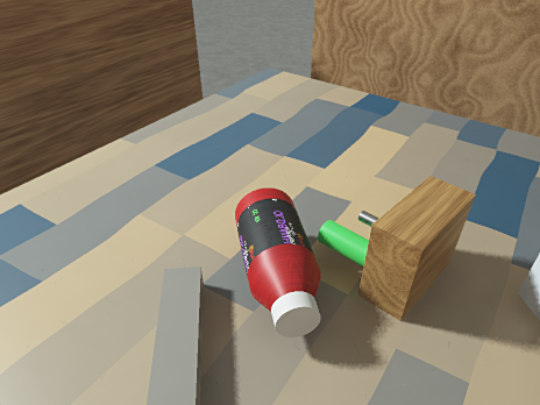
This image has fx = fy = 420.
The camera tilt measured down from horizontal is 36°.
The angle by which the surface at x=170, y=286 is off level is 0°.
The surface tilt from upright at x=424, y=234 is 90°.
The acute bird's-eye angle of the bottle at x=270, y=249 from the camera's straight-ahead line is 11°.
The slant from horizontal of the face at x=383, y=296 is 90°.
